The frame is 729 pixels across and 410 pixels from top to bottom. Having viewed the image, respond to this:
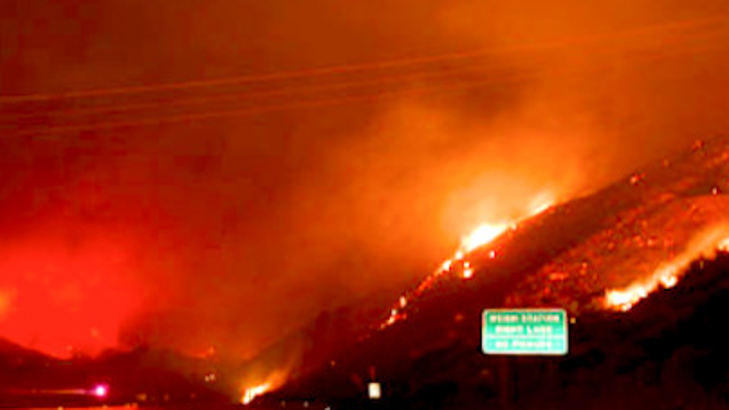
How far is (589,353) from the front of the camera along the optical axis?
6497 centimetres

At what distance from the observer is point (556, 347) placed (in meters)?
43.2

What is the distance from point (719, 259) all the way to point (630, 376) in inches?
1032

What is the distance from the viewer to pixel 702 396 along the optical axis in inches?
1635

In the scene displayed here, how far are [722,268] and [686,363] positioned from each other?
2397 cm

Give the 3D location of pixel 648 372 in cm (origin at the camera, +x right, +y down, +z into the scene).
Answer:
(1449, 861, 5136)

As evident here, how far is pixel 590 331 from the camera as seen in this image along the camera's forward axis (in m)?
72.6

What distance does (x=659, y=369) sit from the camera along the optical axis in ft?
167

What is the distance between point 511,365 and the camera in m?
73.9

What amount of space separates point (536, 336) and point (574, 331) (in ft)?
105

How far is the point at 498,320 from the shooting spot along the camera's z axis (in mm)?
44623

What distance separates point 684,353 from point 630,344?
991 centimetres

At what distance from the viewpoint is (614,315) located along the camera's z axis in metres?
75.6

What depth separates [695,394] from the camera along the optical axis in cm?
4237

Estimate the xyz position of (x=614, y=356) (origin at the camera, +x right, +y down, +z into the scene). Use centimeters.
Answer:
(1489, 910, 5990)

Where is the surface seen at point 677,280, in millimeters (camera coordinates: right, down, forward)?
(23813, 5811, 76925)
